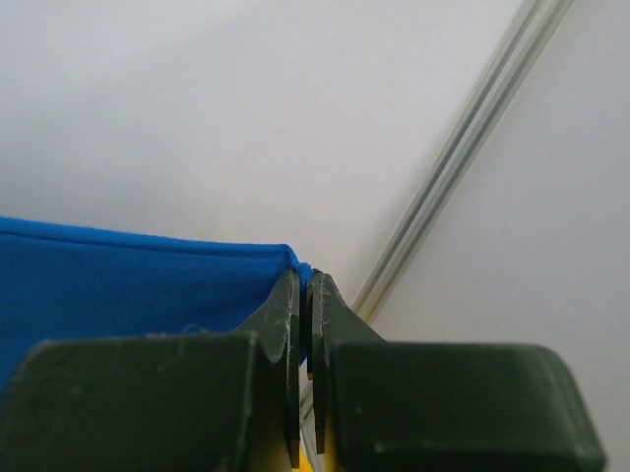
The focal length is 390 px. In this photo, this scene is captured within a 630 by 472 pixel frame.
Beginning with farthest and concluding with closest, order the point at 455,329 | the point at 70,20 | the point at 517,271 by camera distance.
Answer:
the point at 455,329 > the point at 517,271 > the point at 70,20

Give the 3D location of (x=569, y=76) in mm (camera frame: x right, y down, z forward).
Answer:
(265, -167, 399)

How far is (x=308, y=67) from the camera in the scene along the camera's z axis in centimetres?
39.3

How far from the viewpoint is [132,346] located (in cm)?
3.4

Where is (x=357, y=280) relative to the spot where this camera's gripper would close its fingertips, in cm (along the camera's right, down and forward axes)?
(6.8, 5.3, 46.0)

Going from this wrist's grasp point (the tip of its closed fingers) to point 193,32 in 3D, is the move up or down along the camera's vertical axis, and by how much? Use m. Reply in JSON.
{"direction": "up", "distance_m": 0.201}

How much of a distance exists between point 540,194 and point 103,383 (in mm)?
468

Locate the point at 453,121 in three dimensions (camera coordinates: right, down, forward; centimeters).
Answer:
(17.2, -14.4, 48.3)

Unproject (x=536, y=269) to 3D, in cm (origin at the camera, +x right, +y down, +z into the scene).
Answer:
(23.8, 3.7, 41.3)

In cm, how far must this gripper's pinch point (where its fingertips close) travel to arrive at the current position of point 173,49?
30.0

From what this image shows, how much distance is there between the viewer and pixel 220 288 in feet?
0.492

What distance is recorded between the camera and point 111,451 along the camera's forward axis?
0.095 feet

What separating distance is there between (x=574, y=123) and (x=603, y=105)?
28mm

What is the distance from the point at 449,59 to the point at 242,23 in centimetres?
23.3

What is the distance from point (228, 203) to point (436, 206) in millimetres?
277

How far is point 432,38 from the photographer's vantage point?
41.2cm

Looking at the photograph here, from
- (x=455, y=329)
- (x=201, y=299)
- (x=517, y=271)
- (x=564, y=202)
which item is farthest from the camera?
(x=455, y=329)

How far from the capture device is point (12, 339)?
142 millimetres

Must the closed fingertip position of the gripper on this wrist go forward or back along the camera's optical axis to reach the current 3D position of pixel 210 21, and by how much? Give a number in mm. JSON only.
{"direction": "forward", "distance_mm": 193}

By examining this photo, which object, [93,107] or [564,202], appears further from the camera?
[564,202]

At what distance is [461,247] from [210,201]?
320 millimetres

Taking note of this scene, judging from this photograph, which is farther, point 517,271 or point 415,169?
point 415,169

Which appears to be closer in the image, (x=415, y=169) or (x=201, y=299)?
(x=201, y=299)

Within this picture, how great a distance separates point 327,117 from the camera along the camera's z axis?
43.2 cm

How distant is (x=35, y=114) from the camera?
34.2 centimetres

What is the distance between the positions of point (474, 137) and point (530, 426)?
49.4cm

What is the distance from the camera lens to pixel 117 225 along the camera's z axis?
0.428 metres
